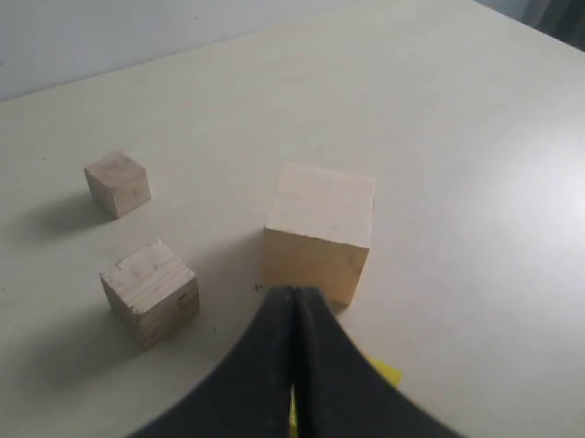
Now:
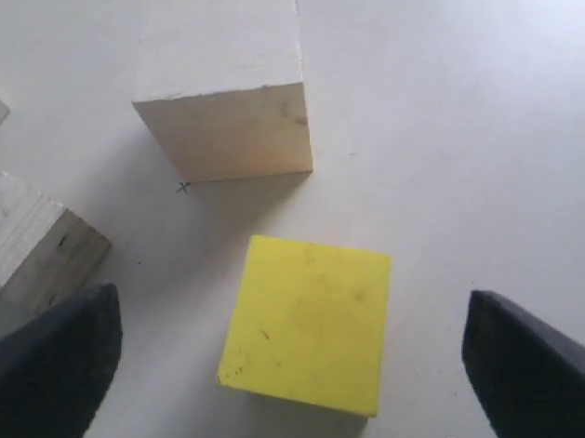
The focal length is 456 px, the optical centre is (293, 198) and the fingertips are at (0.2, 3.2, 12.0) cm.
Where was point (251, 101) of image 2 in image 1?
[334, 250]
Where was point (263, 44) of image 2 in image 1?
[350, 219]
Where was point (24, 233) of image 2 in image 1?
[166, 283]
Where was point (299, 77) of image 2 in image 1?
[368, 245]
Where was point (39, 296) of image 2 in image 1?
[151, 328]
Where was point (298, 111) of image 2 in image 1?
[359, 264]
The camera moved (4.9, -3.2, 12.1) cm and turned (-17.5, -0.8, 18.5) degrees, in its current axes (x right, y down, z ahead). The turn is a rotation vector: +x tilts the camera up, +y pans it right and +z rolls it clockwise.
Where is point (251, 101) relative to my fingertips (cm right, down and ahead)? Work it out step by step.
In image 1: (334, 250)
Lens distortion: small
Without the rotation = (334, 250) rotated by (17.5, 0.8, -18.5) degrees = (333, 95)
Disparity in x = 333 − 251 = 82 px
Pixels from centre = 333 − 293 = 40 px
Depth = (focal length × move right − pixels from centre × move ahead) / disparity = (456 × 4.9 − 40 × 12.1) / 82 = (2234.4 − 484) / 82 = 1750.4 / 82 = 21.3 cm
Right of the camera = (x − centre x) × depth / focal length = (251 − 293) × 21.3 / 456 = -2.0 cm
Down from the camera = (y − centre y) × depth / focal length = (101 − 198) × 21.3 / 456 = -4.5 cm
Offset = (right, down, depth) − fingertips = (-2.0, -4.5, 21.3) − (0.2, 3.2, 12.0) = (-2.2, -7.7, 9.3) cm
Between the fingers? no
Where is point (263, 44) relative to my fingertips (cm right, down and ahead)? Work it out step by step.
In image 1: (350, 219)
Lens distortion: small
Without the rotation = (350, 219) rotated by (17.5, 0.8, -18.5) degrees = (340, 58)
Disparity in x = 340 − 263 = 77 px
Pixels from centre = 340 − 293 = 47 px
Depth = (focal length × move right − pixels from centre × move ahead) / disparity = (456 × 4.9 − 47 × 12.1) / 77 = (2234.4 − 568.7) / 77 = 1665.7 / 77 = 21.6 cm
Right of the camera = (x − centre x) × depth / focal length = (263 − 293) × 21.6 / 456 = -1.4 cm
Down from the camera = (y − centre y) × depth / focal length = (44 − 198) × 21.6 / 456 = -7.3 cm
Offset = (right, down, depth) − fingertips = (-1.4, -7.3, 21.6) − (0.2, 3.2, 12.0) = (-1.6, -10.5, 9.6) cm
Between the fingers? no
